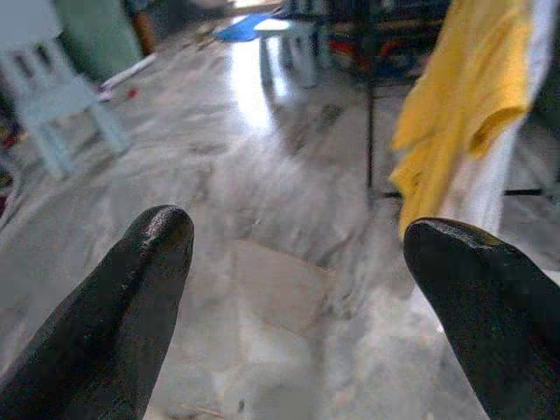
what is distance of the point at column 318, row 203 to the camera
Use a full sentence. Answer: As far as I can tell, the point at column 318, row 203 is 1161 mm from the camera.
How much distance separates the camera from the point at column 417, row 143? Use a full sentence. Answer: The point at column 417, row 143 has a depth from the camera of 588 mm.
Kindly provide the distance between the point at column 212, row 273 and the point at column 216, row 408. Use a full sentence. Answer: The distance from the point at column 212, row 273 to the point at column 216, row 408 is 352 mm.
